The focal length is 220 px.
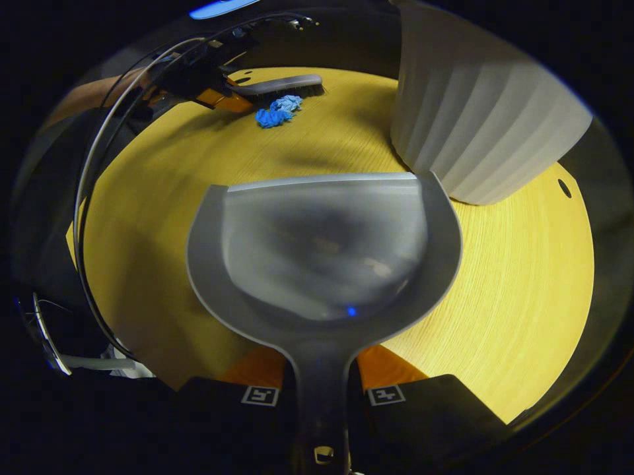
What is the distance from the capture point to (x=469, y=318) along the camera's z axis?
0.141 meters

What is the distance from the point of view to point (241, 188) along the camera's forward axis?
7.02 inches

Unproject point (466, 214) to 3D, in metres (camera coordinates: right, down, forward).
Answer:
(0.157, -0.029, 0.181)

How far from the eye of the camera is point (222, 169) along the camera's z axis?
23.2 centimetres

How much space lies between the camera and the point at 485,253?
162 millimetres

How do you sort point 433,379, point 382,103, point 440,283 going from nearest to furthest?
point 433,379 < point 440,283 < point 382,103

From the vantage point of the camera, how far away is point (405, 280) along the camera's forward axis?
0.144 metres

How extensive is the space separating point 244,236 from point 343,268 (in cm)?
8.6

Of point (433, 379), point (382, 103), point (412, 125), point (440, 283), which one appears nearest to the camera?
point (433, 379)

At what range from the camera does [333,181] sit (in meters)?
0.166

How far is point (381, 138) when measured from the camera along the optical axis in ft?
0.757

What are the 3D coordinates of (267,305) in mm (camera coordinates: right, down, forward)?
(-37, 57, 146)

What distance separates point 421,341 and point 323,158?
229mm

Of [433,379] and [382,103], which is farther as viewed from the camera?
[382,103]

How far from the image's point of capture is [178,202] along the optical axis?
22.1cm

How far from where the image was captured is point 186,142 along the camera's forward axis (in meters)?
0.276

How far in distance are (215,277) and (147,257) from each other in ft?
0.473

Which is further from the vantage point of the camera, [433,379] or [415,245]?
[415,245]

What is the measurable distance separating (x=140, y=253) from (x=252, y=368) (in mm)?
233

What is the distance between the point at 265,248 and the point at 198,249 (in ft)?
0.178

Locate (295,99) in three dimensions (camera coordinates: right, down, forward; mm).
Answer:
(-34, -245, 263)

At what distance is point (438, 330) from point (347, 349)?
0.098 m

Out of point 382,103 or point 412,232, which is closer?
point 412,232
